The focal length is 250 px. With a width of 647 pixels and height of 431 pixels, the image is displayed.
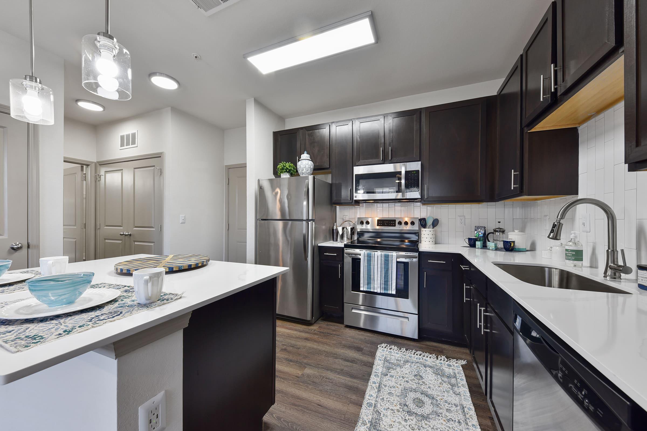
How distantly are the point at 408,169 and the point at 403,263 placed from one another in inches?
40.5

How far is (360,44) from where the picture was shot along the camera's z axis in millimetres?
2062

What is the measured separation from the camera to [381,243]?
9.81ft

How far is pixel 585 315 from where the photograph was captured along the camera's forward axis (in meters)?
0.82

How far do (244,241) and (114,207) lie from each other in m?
1.98

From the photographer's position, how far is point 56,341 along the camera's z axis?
0.57 meters

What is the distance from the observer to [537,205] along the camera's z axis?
231 cm

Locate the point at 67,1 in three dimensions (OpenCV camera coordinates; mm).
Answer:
(-1775, -1481, 1757)

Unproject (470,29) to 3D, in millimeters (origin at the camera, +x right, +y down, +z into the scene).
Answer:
(1164, -1478, 2012)

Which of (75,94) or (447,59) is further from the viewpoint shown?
(75,94)

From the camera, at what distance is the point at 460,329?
92.3 inches

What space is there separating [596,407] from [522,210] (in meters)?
2.54

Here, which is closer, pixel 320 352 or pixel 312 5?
pixel 312 5

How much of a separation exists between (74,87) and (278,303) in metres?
3.45

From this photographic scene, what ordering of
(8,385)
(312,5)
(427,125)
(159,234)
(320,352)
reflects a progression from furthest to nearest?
1. (159,234)
2. (427,125)
3. (320,352)
4. (312,5)
5. (8,385)

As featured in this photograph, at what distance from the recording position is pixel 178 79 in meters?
2.76

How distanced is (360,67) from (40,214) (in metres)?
3.17

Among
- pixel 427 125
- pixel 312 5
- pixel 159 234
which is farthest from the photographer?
pixel 159 234

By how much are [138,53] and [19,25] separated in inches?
29.8

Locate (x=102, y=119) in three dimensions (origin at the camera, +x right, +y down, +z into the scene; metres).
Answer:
(-3.33, -1.44, 3.82)

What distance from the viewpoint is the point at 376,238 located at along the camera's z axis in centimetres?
313

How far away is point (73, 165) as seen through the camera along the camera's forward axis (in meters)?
3.98

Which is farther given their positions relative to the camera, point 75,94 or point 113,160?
point 113,160
